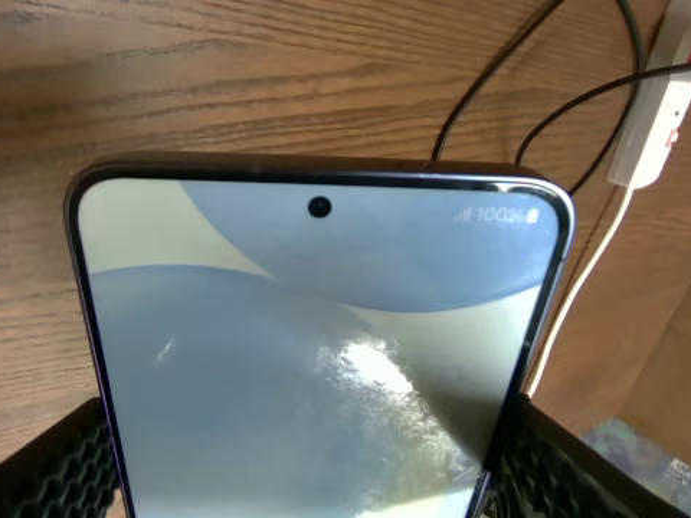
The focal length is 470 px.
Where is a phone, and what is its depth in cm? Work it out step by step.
Position in the image: (314, 289)
Opposite edges: (89, 335), (534, 335)
Span in the image = 534 - 89 = 445 px
Physical span ≈ 7.2 cm
Depth = focal length · physical span / span in the image = 470 · 7.2 / 445 = 7.6 cm
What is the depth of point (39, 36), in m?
0.183
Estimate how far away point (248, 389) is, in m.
0.081
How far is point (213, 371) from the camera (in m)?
0.079
